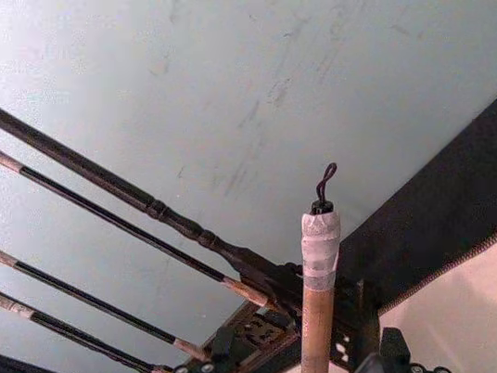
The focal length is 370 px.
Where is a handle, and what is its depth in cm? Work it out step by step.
Pixel: (317, 316)
Edge pixels: (302, 310), (333, 311)
Apparent size = √((333 − 302)² + (311 − 310)²) = 31 px
True size ≈ 1.3 cm
Depth = focal length × true size / apparent size = 370 × 1.3 / 31 = 15.5 cm
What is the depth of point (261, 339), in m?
0.337
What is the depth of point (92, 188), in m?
0.499
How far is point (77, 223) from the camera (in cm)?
54.9
